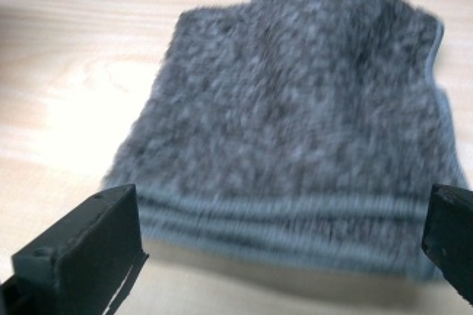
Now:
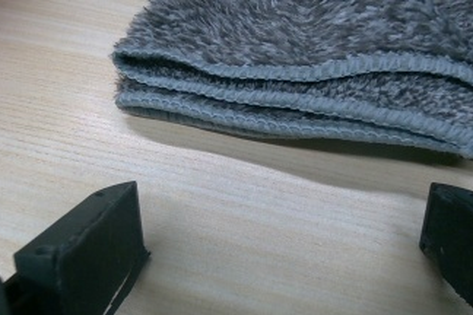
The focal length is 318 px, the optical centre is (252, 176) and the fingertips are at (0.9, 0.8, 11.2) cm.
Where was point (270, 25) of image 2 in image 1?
[239, 148]
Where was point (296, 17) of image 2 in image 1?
[262, 139]
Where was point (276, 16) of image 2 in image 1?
[245, 137]
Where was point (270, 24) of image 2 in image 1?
[239, 146]
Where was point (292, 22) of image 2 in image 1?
[259, 144]
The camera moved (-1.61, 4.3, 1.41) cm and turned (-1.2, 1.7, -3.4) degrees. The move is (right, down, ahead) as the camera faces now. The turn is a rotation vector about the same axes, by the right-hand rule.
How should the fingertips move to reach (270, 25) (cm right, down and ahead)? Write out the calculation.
Same point in image 1: (239, 148)
Lens distortion: small
Corrected for the turn = (239, 148) rotated by (1.2, -1.7, 3.4) degrees = (231, 140)
Shift in y = 140 − 25 = 115 px
Pixels from centre = 140 − 176 = -36 px
Depth = (focal length × move down − pixels from centre × move ahead) ÷ shift = (318 × 4.3 − (-36) × 1.41) ÷ 115 = (1367.4 − (-50.76)) ÷ 115 = 1418.16 ÷ 115 = 12.3 cm
Right of the camera = (x − centre x) × depth ÷ focal length = (270 − 252) × 12.3 ÷ 318 = 0.7 cm
Down from the camera = (y − centre y) × depth ÷ focal length = (25 − 176) × 12.3 ÷ 318 = -5.8 cm
Offset = (right, down, depth) − fingertips = (0.7, -5.8, 12.3) − (0.9, 0.8, 11.2) = (-0.2, -6.6, 1.1) cm
If I closed now, would that point be between the fingertips? no
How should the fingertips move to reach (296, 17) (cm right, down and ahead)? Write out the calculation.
Same point in image 1: (262, 139)
Lens distortion: small
Corrected for the turn = (262, 139) rotated by (1.2, -1.7, 3.4) degrees = (255, 133)
Shift in y = 133 − 17 = 116 px
Pixels from centre = 133 − 176 = -43 px
Depth = (focal length × move down − pixels from centre × move ahead) ÷ shift = (318 × 4.3 − (-43) × 1.41) ÷ 116 = (1367.4 − (-60.63)) ÷ 116 = 1428.03 ÷ 116 = 12.3 cm
Right of the camera = (x − centre x) × depth ÷ focal length = (296 − 252) × 12.3 ÷ 318 = 1.7 cm
Down from the camera = (y − centre y) × depth ÷ focal length = (17 − 176) × 12.3 ÷ 318 = -6.2 cm
Offset = (right, down, depth) − fingertips = (1.7, -6.2, 12.3) − (0.9, 0.8, 11.2) = (0.8, -7.0, 1.1) cm
If I closed now, would that point be between the fingertips? no
